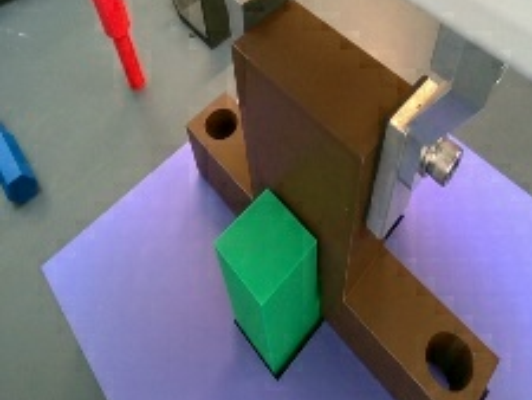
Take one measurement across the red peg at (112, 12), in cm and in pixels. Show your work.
Actual span ≈ 2.1 cm
Edge pixels: (99, 18), (123, 9)
Span in the image = √((123 − 99)² + (18 − 9)²) = 26 px
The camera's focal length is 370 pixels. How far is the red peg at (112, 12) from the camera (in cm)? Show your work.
Depth = focal length × actual span ÷ span in the image = 370 × 2.1 ÷ 26 = 29.9 cm
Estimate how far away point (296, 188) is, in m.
0.152
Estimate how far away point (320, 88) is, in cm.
12.8
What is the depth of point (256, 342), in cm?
17.3
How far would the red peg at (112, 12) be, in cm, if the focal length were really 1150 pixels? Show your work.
Depth = focal length × actual span ÷ span in the image = 1150 × 2.1 ÷ 26 = 92.9 cm
